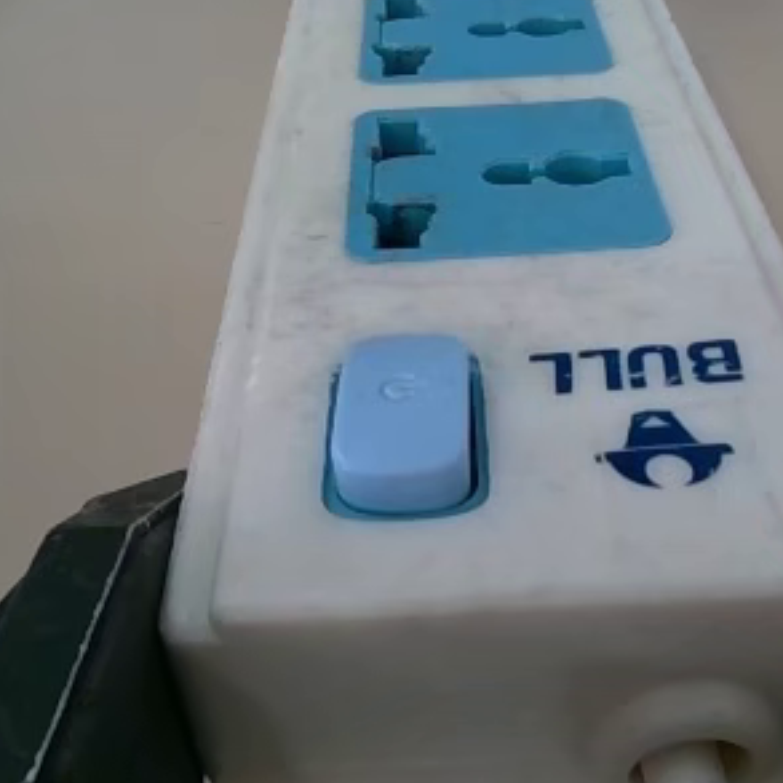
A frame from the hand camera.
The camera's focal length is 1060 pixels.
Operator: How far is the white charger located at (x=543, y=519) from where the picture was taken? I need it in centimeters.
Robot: 7.7
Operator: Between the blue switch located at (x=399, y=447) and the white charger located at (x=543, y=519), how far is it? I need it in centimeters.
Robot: 1.2
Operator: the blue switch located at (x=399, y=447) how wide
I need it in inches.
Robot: 0.4
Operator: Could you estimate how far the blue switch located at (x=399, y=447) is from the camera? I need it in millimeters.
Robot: 79
